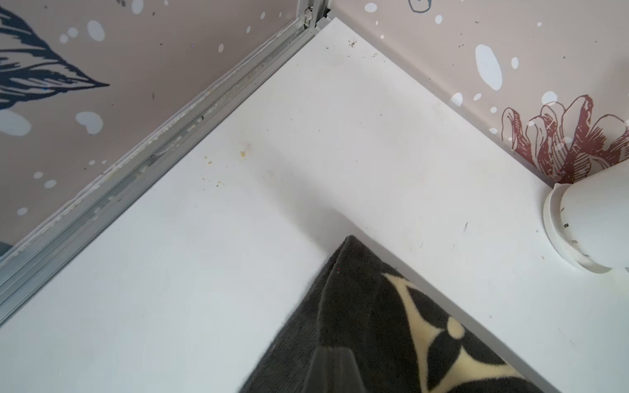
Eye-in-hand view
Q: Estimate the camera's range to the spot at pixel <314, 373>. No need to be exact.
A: About 8 cm
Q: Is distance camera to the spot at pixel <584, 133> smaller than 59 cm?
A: Yep
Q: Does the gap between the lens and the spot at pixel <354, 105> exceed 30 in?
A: Nope
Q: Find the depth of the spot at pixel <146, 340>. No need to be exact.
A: About 23 cm
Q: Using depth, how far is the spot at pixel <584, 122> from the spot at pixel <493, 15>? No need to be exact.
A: About 19 cm
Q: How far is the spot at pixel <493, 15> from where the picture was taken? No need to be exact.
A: About 34 cm
